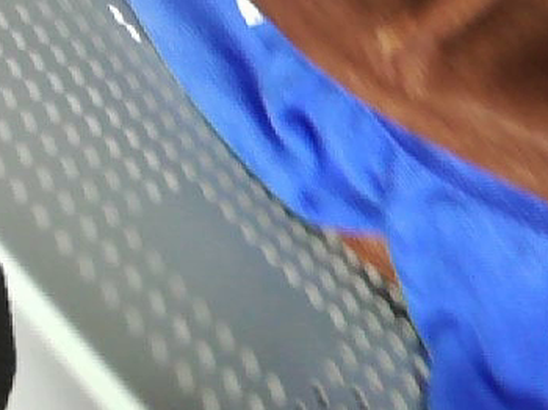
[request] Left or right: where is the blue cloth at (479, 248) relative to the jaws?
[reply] right
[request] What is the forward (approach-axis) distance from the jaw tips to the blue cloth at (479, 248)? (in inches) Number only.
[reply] 4
